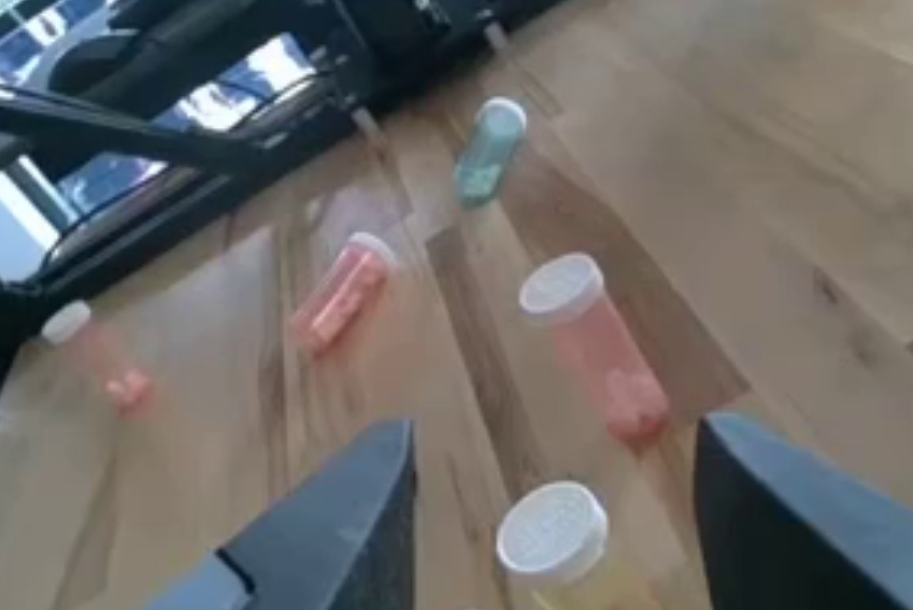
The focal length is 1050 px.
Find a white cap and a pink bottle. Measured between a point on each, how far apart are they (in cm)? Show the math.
White cap: at (550, 537), depth: about 24.9 cm
Pink bottle: at (562, 295), depth: about 32.6 cm
Offset in the image plane: about 5.7 cm
Depth offset = 32.6 - 24.9 = 7.7 cm
Distance = sqrt(offset in the image plane^2 + depth offset^2) = sqrt(5.7^2 + 7.7^2) = 9.6 cm
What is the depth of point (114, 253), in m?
0.78
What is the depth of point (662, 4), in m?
0.65
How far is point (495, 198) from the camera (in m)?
0.55
